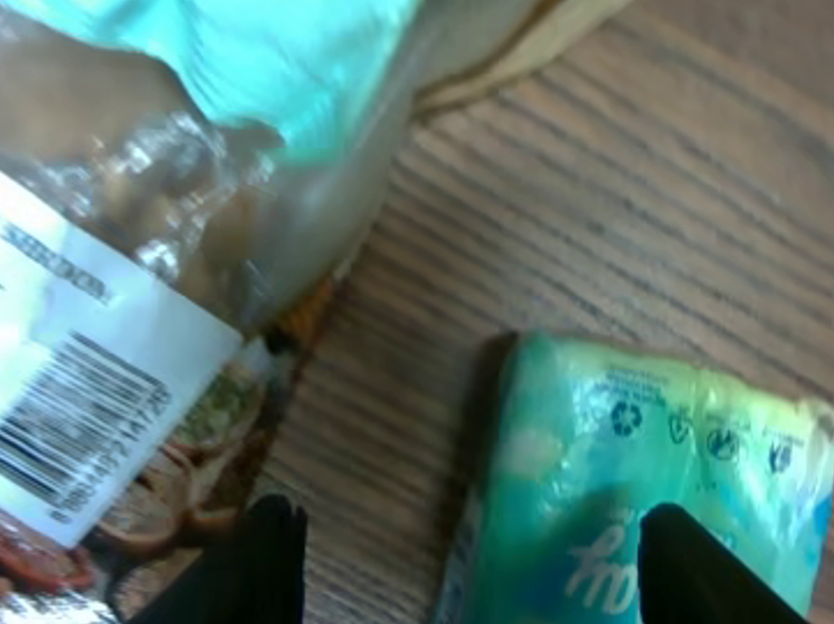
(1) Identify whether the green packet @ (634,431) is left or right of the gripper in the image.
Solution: right
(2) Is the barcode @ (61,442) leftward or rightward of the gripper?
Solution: left
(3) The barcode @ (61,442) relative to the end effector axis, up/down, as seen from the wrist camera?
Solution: 1.0 cm up
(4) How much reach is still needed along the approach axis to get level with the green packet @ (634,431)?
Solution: 2.1 cm
